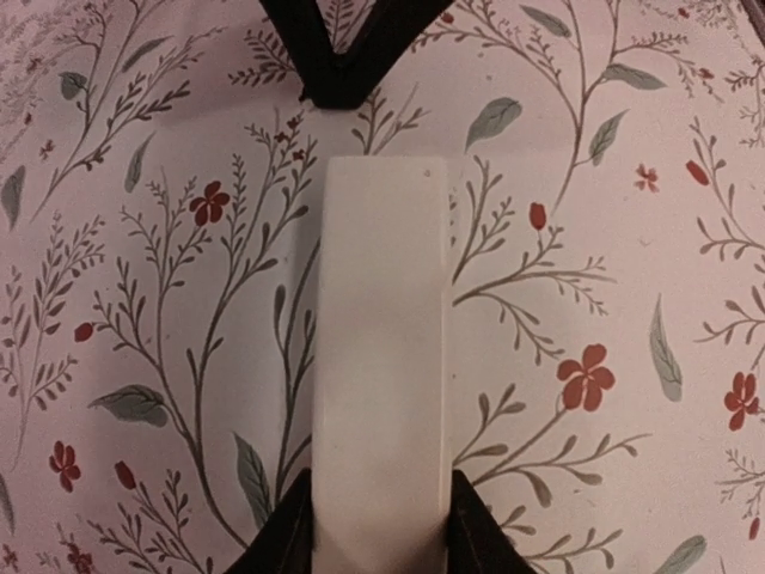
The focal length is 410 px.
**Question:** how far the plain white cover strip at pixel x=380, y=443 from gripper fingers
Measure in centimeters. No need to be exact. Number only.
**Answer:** 3

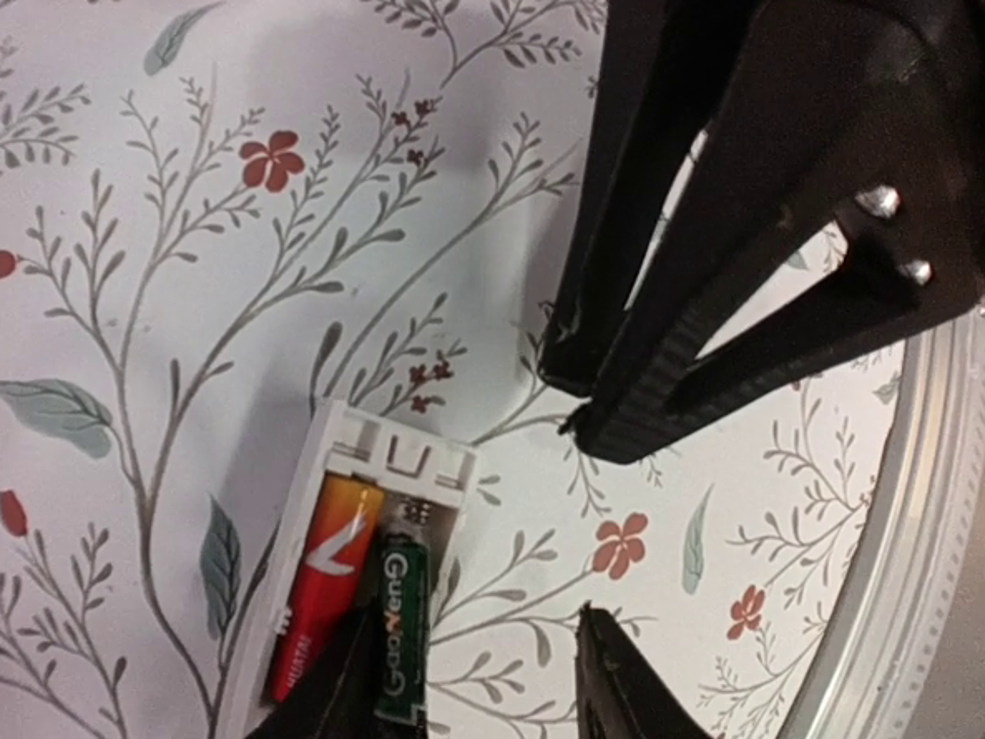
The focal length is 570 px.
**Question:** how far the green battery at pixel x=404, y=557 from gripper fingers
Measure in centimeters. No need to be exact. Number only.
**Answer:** 2

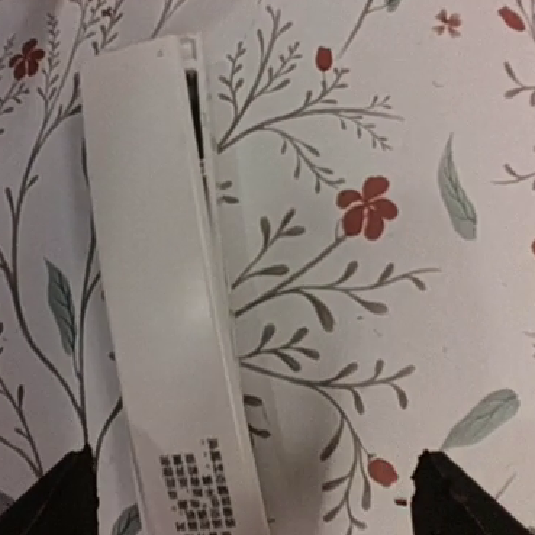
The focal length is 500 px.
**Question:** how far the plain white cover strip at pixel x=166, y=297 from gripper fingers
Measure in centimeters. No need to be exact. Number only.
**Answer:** 5

